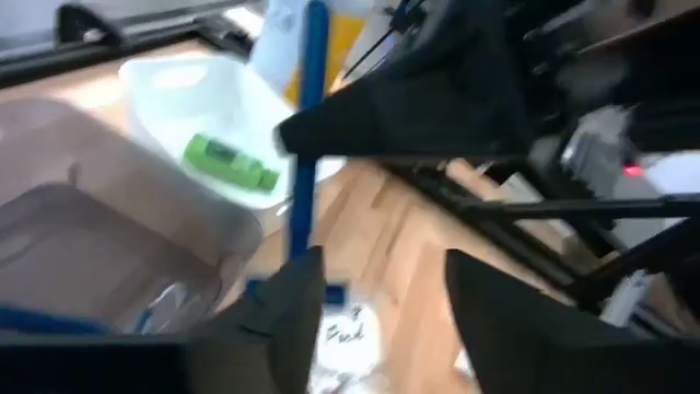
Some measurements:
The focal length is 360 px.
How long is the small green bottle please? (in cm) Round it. 10
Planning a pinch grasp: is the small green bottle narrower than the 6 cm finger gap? Yes
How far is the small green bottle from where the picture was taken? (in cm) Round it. 36
